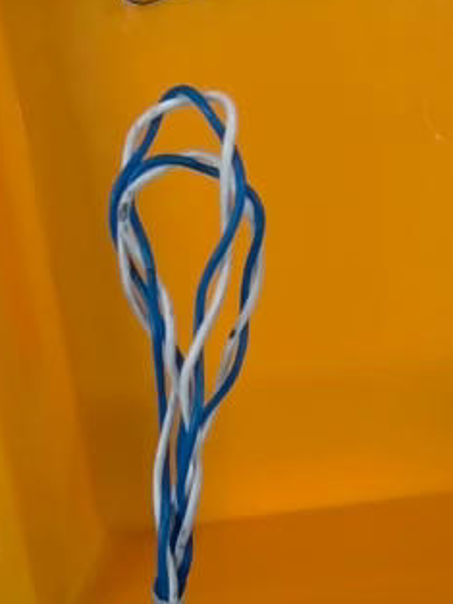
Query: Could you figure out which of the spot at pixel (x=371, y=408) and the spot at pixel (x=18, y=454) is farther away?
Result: spot at pixel (x=371, y=408)
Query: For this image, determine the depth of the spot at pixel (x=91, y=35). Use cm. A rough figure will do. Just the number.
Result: 25
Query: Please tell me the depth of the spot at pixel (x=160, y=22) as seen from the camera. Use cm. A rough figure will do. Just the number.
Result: 25
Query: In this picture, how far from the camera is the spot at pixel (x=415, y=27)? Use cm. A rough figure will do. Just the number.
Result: 25
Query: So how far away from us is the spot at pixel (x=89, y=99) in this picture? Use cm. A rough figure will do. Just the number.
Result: 25
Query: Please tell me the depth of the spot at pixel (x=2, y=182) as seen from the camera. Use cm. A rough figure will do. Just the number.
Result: 24
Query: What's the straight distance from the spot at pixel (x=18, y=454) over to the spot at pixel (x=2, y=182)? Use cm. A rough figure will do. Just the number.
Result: 9
